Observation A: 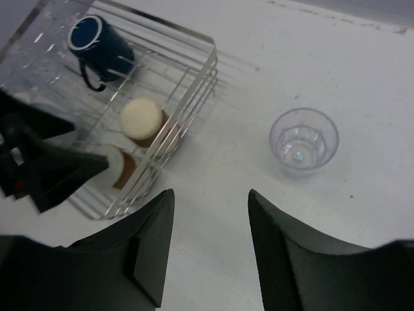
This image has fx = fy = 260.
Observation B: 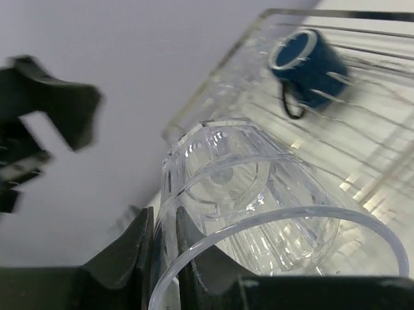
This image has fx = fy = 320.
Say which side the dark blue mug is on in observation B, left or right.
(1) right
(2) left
1
